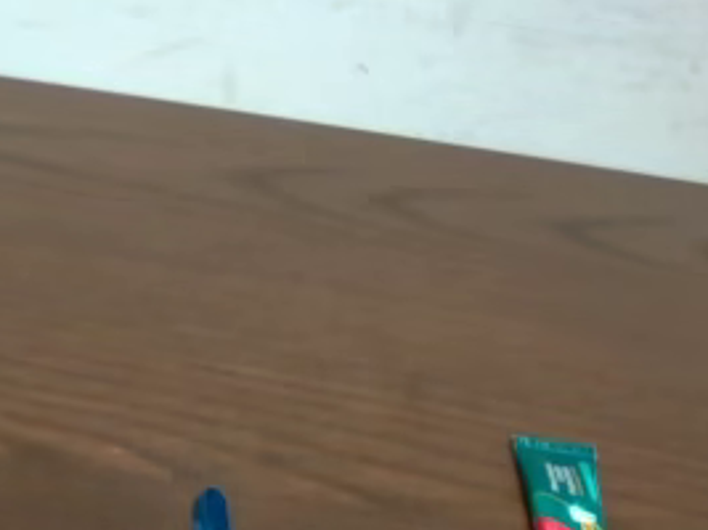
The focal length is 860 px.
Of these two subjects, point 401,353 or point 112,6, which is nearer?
point 401,353

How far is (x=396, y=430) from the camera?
357mm

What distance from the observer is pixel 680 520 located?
0.345m

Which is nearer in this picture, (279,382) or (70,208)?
(279,382)

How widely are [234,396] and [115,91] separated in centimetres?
31.4

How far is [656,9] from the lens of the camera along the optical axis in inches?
22.30

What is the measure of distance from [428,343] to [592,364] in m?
0.082

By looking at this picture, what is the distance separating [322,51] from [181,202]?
0.523 feet

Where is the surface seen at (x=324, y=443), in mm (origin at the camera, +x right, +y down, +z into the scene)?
(-13, 72, 343)

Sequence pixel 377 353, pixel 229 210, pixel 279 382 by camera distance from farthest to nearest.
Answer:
pixel 229 210 → pixel 377 353 → pixel 279 382

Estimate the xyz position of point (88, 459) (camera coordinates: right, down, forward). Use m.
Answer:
(-0.100, 0.073, 0.312)

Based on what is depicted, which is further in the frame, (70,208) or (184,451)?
(70,208)

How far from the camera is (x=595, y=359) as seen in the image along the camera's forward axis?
428 millimetres

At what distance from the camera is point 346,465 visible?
33.5 centimetres

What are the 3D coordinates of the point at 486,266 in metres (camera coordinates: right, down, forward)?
(0.072, 0.002, 0.486)

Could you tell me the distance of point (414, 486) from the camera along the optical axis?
333 millimetres

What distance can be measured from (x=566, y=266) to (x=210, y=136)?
23.8 centimetres

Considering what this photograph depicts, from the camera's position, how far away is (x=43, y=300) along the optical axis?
0.387 m

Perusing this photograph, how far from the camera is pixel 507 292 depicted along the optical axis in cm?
46.5

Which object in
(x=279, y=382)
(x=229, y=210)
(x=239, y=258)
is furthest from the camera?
(x=229, y=210)

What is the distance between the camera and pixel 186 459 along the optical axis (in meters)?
0.322

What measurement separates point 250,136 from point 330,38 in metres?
0.082

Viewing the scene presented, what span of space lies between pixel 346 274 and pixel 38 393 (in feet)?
0.574
